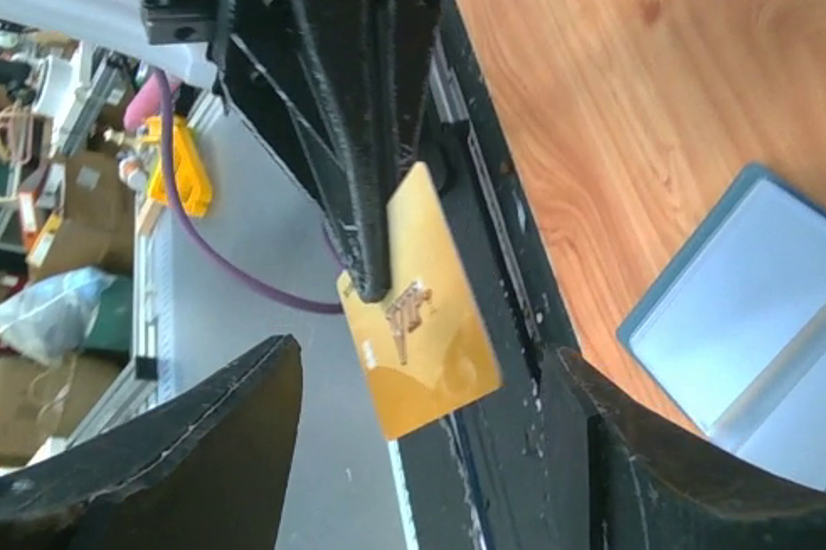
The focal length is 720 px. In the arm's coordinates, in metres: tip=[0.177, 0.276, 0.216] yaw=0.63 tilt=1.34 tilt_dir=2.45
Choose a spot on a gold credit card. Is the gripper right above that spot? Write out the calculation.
Gold credit card: at (421, 335)
Going straight down, the gripper lands at: (492, 371)
Gap right in the picture ≈ -0.022 m
Gap up in the picture ≈ 0.012 m
Picture right, in the arm's axes = (cos(yaw), sin(yaw)) = (cos(0.63), sin(0.63)) = (0.808, 0.589)
Picture up, in the arm's axes = (-sin(yaw), cos(yaw)) = (-0.589, 0.808)
Move = gap right × picture right + gap up × picture up = -0.022 × (0.808, 0.589) + 0.012 × (-0.589, 0.808) = (-0.025, -0.003) m
Goal = tip + move = (0.177, 0.276) + (-0.025, -0.003) = (0.152, 0.273) m
Distance to move = √((-0.025)² + (-0.003)²) = 0.025 m
Lined up (within 0.02 m)? 0.025 ≥ 0.02, so no
